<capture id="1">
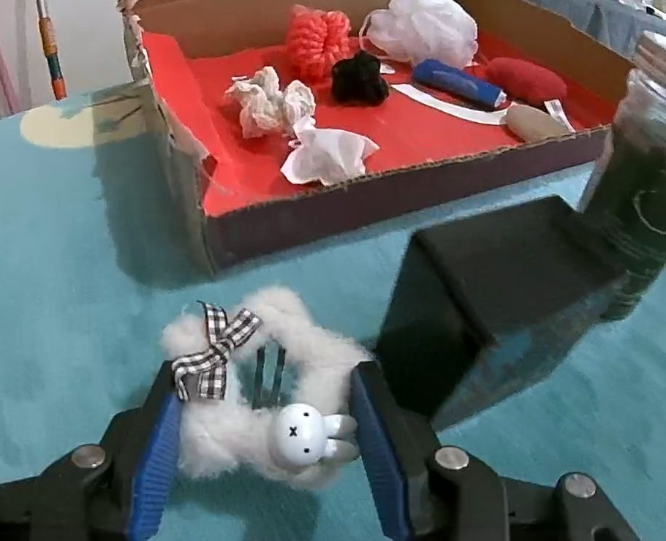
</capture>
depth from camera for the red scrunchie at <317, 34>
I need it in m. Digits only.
0.300
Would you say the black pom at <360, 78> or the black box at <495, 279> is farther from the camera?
black pom
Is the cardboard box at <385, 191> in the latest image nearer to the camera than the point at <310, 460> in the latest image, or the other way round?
point at <310, 460> in the latest image
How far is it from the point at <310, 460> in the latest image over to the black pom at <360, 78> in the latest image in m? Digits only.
0.254
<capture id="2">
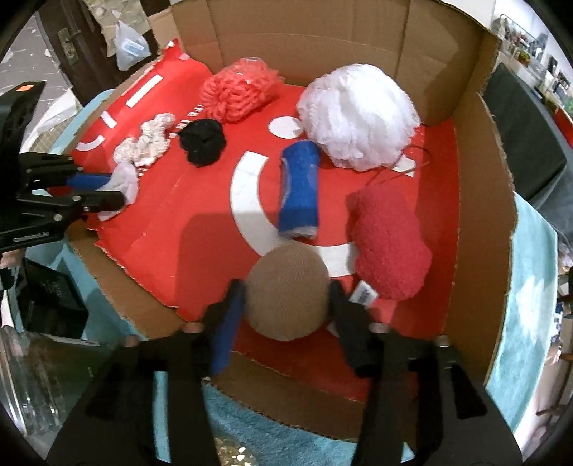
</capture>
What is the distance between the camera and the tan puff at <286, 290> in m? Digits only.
0.110
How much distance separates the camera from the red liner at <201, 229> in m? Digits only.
0.151
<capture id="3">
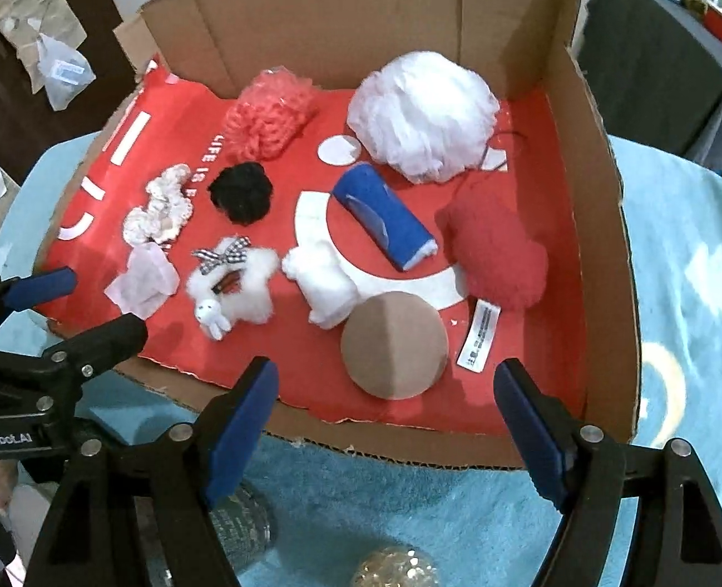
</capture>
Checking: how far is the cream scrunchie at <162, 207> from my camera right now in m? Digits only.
0.226
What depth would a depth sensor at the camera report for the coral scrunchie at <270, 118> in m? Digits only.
0.201
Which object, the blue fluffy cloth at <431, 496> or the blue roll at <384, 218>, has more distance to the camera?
blue roll
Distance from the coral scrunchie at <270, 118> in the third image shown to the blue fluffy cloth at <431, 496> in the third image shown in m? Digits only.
0.243
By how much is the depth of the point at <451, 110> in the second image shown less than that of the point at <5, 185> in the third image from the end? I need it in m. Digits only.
0.083
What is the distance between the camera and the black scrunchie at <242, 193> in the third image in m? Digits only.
0.199
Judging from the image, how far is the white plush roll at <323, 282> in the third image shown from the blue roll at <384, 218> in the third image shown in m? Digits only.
0.050
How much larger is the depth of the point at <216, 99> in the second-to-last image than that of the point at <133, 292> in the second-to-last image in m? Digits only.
0.057
